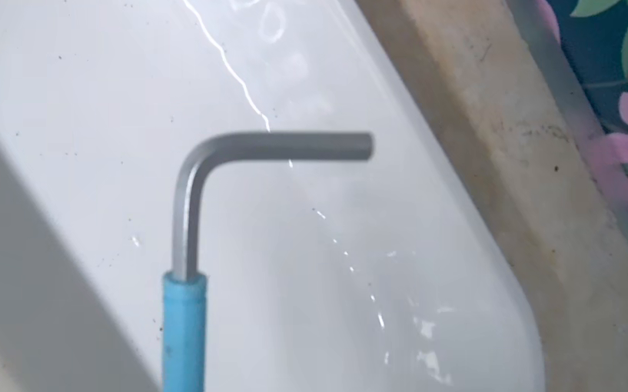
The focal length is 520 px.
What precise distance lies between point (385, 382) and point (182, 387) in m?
0.16

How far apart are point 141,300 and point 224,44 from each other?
0.10 m

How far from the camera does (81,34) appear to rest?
0.590 ft

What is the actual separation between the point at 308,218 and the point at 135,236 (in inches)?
2.67

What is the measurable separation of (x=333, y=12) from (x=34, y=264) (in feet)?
0.42

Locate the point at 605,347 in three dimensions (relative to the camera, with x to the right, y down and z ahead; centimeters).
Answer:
(13.1, 6.9, 29.2)

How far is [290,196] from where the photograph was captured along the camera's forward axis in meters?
0.21

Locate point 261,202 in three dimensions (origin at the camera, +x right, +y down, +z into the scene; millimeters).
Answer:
(-21, 3, 203)

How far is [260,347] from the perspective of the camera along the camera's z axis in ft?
0.65

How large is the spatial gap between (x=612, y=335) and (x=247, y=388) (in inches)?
7.43

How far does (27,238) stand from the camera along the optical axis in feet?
0.54

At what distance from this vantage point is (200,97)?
0.20 m

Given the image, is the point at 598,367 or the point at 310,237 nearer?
the point at 310,237

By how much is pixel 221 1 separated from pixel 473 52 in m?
0.13

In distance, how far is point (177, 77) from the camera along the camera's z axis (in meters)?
0.20

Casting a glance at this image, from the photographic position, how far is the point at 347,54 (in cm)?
18.2

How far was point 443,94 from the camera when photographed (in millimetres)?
262

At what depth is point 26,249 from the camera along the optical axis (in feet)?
0.54

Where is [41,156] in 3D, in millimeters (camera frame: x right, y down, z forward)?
(-97, -14, 170)
